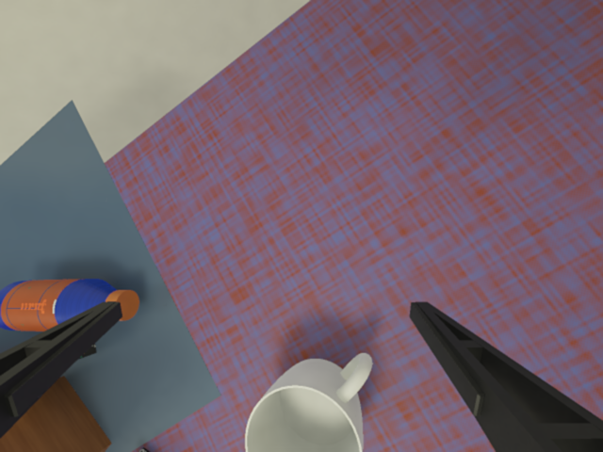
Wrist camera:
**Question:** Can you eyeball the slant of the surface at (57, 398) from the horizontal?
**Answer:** 90 deg

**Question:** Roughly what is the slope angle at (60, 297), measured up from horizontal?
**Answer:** 26 deg

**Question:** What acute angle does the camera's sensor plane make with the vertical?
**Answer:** 75 deg

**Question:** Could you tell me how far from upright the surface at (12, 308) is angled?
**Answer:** 88 deg

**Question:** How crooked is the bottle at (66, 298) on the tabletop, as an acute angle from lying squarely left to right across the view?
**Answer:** 2 deg

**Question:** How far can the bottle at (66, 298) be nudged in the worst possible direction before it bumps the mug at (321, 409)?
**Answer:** 163 mm

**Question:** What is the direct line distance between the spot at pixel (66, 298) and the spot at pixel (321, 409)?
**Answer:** 266 mm

